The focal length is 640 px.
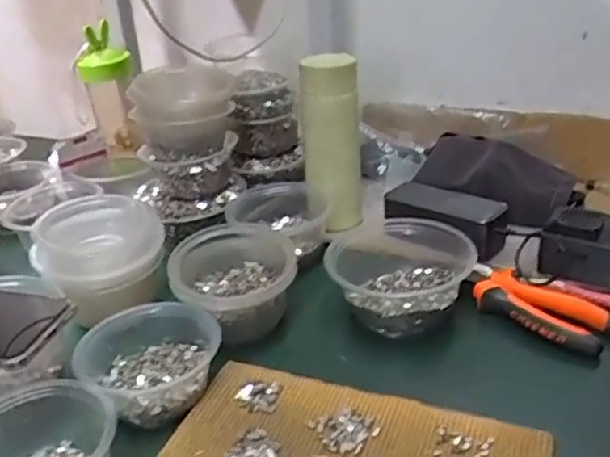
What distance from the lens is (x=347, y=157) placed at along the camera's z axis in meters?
0.753

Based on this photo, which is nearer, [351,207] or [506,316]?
[506,316]

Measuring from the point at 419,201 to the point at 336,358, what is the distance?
20.5cm

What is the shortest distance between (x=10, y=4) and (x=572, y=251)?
989 millimetres

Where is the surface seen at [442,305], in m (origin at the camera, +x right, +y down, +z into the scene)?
(0.124, 0.069, 0.581)

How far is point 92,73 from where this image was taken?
2.886 feet

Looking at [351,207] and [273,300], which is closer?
[273,300]

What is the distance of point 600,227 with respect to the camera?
23.59 inches

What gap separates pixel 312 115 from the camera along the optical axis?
2.309 ft

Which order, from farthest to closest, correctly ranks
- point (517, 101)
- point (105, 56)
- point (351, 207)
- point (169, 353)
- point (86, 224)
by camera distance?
point (517, 101)
point (105, 56)
point (351, 207)
point (86, 224)
point (169, 353)

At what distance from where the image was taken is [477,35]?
2.803 feet

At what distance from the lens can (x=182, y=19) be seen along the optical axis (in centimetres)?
98.5

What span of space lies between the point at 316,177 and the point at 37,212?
0.394 metres

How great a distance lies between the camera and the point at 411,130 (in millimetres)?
861

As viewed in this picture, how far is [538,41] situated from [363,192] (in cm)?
28.6

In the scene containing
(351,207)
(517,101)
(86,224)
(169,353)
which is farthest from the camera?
(517,101)

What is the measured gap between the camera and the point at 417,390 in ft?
1.819

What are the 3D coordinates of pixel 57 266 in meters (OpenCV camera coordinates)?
(-0.226, 0.035, 0.587)

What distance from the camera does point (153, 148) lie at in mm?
712

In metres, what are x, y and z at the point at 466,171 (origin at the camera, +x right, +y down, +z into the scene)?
(0.194, -0.068, 0.773)

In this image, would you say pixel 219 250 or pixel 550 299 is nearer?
pixel 550 299

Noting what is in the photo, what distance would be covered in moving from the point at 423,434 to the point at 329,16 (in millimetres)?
510

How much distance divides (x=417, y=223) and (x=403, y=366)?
0.148 meters
